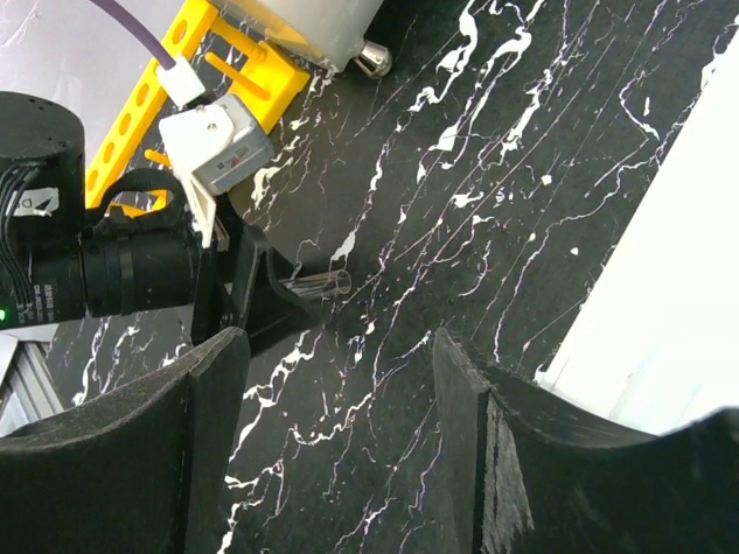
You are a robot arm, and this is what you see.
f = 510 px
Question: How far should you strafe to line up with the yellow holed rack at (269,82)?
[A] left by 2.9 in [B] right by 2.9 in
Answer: [A] left by 2.9 in

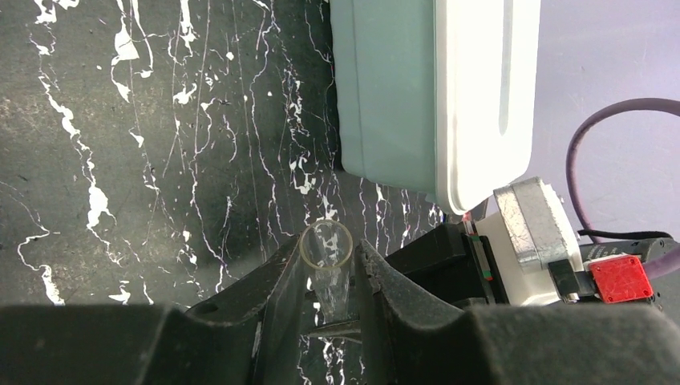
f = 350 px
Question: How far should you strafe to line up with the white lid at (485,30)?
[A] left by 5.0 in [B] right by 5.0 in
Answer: [B] right by 5.0 in

